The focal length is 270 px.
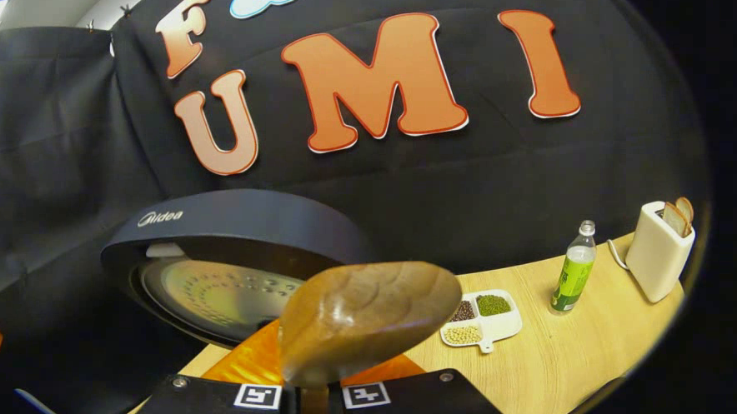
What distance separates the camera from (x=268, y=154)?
613 millimetres

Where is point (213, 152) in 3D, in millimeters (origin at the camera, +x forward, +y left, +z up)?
(632, 423, 170)

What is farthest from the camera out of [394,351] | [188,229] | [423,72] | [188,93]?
[188,93]

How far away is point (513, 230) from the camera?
0.60 m

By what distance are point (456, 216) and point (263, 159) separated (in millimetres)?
499

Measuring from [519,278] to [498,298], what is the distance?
0.350ft

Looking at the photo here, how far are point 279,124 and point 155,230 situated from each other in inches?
21.51

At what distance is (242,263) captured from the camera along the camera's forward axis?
0.10 meters

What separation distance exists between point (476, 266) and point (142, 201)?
3.626 feet

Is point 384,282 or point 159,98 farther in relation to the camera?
point 159,98

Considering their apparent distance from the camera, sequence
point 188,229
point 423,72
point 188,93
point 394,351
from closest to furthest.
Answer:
1. point 394,351
2. point 188,229
3. point 423,72
4. point 188,93

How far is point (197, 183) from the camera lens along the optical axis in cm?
71.6

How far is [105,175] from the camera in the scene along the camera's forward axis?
594 millimetres

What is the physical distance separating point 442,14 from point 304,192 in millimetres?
597

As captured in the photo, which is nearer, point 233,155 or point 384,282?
point 384,282

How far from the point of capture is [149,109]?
0.59 m

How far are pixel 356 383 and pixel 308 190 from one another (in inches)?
23.31

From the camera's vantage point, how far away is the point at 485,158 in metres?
0.55

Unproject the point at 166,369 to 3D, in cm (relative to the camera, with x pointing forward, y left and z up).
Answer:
(58.5, 67.3, -71.2)

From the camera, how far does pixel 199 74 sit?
1.783 ft

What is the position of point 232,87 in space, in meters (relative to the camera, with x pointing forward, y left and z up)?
(0.544, 0.328, 0.343)

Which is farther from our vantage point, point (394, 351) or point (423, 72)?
point (423, 72)

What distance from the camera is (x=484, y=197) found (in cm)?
58.5
